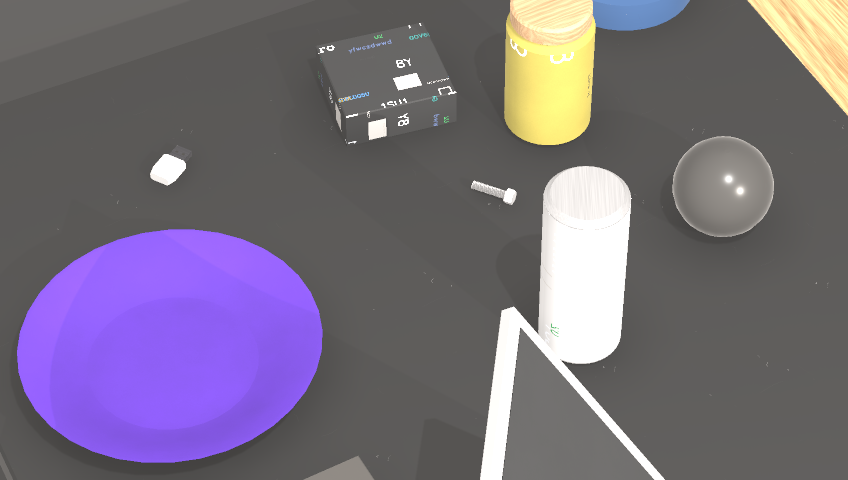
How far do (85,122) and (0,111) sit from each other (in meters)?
0.06

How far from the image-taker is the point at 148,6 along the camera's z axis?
1833 millimetres

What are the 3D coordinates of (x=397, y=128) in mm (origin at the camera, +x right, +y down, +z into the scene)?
(-18, -77, 1678)

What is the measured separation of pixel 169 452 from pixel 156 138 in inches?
11.49

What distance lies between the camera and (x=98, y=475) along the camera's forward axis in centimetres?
148.6

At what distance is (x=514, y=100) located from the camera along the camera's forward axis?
1.65 meters

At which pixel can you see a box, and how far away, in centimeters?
[385, 84], 167.6 centimeters

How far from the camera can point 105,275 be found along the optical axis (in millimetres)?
1576

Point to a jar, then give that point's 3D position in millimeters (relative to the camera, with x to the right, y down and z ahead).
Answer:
(549, 69), at (84, -114, 1614)

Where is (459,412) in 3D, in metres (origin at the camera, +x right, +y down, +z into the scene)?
(0.022, 0.108, 1.517)

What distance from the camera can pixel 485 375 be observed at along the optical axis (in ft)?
5.04

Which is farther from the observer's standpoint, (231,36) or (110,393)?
(231,36)

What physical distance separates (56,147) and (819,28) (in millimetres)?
1660

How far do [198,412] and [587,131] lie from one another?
35.8cm

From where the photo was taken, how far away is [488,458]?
4.091ft

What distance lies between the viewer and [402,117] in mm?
1671

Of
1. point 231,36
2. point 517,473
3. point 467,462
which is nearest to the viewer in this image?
point 517,473

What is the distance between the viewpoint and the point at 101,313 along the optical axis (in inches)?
61.64

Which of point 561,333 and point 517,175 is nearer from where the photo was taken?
point 561,333
